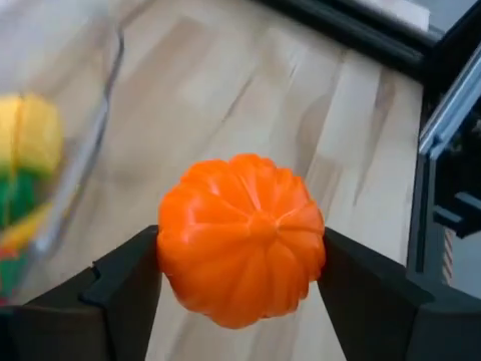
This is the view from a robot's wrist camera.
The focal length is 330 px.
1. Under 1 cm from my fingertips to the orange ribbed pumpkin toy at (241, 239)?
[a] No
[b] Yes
a
